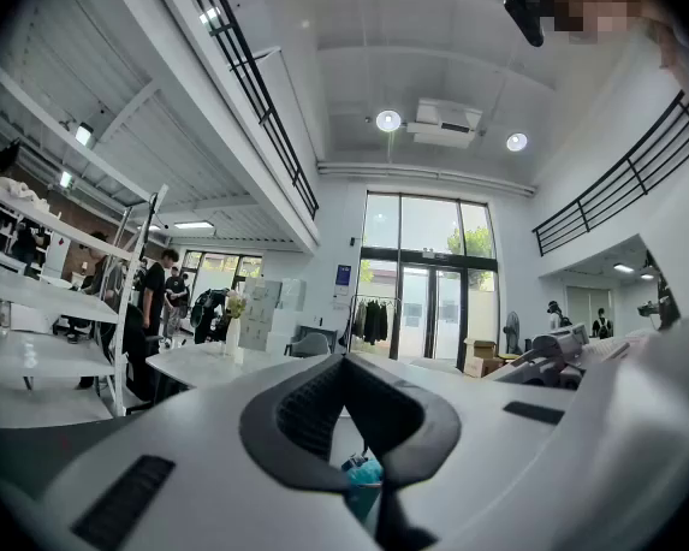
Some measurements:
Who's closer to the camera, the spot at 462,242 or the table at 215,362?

table at 215,362

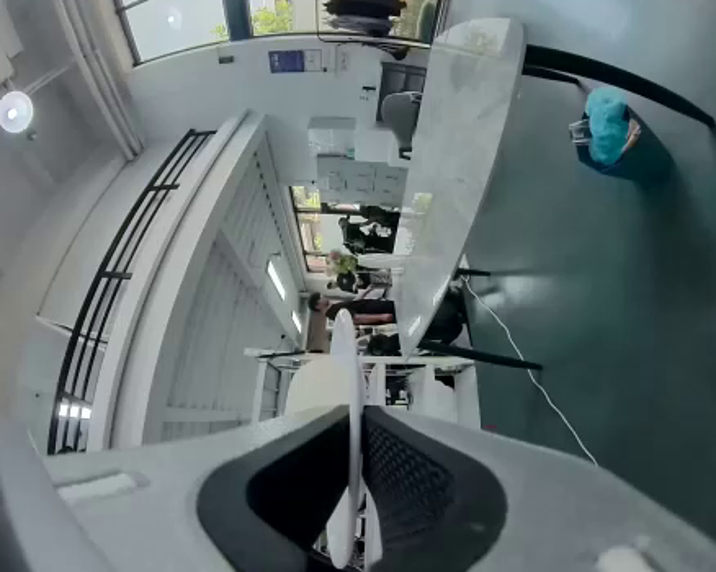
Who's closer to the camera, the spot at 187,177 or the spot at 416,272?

spot at 416,272

